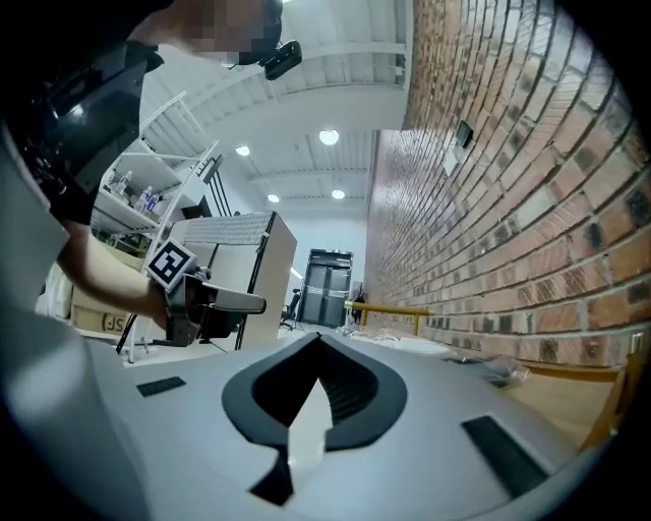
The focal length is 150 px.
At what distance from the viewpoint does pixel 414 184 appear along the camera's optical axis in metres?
1.019

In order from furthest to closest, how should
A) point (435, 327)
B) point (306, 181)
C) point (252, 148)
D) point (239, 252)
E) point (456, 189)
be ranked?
point (306, 181) → point (252, 148) → point (239, 252) → point (435, 327) → point (456, 189)

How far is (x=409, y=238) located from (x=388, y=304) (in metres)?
0.800

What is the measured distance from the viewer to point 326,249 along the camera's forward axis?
689.6 centimetres

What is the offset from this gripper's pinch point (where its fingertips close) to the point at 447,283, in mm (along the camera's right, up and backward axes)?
(560, -62, -448)

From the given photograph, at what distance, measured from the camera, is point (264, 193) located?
7.640 meters

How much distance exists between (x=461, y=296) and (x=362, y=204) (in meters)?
7.596

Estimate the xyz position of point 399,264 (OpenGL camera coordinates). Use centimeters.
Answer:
(73.6, -6.4, -134.0)

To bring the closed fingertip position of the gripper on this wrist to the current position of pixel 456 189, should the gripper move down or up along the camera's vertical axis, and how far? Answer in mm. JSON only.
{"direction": "up", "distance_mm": 342}

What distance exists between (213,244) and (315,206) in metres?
6.449

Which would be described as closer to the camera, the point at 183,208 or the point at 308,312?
the point at 183,208

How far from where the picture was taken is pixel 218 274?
1787 millimetres

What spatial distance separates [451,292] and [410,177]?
104.4 centimetres

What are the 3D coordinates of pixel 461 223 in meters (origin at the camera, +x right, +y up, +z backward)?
(0.561, 0.135, -0.477)

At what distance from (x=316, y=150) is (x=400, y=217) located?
16.919 feet

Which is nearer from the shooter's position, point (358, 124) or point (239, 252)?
point (358, 124)

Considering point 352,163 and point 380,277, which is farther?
point 352,163

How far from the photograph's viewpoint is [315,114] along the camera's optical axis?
50.52 inches

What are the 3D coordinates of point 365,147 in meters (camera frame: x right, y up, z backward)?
(1.579, 3.869, -4.581)

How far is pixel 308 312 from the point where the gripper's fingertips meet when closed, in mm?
6543

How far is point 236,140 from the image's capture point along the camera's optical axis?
1.676 m

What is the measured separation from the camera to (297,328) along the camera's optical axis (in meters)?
4.396

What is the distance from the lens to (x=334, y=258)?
267.24 inches

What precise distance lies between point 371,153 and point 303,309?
6570 millimetres

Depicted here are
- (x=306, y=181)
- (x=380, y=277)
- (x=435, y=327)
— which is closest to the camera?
(x=435, y=327)

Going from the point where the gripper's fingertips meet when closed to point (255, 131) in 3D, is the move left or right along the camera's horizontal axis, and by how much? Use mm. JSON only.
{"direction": "left", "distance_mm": 835}

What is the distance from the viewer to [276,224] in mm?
1939
